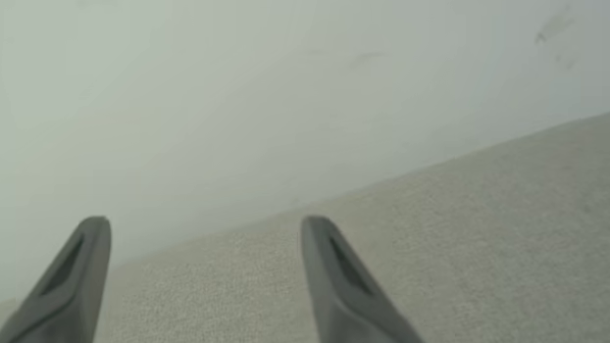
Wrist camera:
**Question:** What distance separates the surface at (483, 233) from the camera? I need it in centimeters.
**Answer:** 35.5 cm

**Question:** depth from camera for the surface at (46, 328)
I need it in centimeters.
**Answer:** 7.0 cm

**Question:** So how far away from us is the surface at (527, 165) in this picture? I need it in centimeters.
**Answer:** 42.6 cm

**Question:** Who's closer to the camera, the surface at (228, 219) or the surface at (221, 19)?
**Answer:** the surface at (221, 19)

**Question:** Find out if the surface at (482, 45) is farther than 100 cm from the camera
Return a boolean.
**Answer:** false

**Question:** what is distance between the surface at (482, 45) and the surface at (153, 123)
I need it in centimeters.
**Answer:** 41.3 cm

